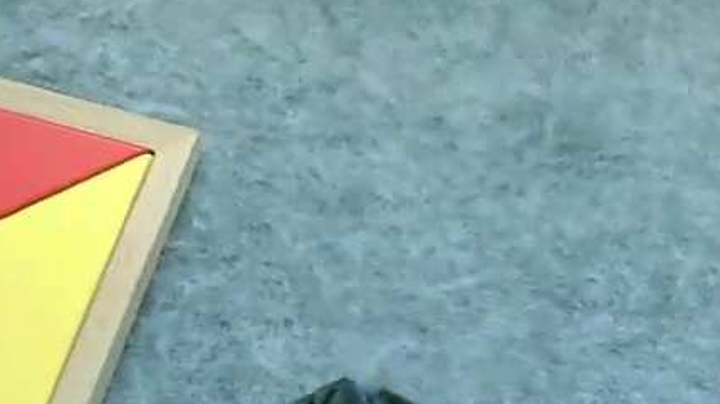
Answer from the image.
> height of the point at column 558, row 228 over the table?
0.0 cm
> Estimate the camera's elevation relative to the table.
20.2 cm
